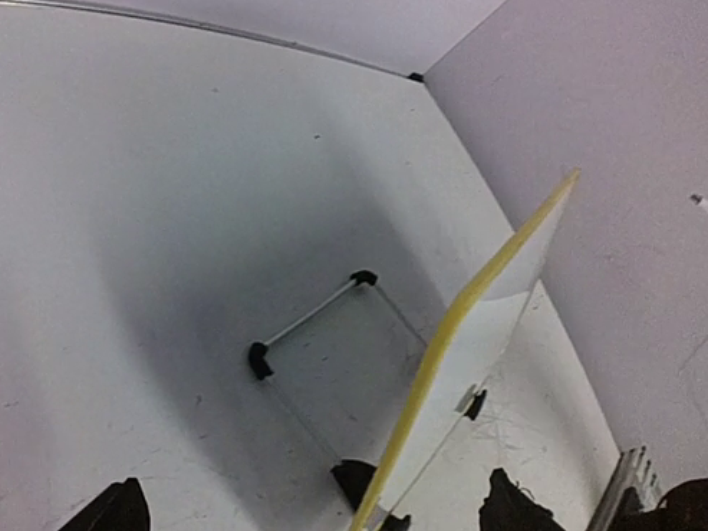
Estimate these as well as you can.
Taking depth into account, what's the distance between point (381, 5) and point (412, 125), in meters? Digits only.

0.18

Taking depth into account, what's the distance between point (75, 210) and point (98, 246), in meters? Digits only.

0.03

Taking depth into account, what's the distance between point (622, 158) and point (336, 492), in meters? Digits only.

0.62

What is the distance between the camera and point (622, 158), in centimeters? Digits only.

65

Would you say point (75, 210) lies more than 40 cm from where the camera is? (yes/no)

no

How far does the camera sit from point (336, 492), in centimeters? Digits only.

31

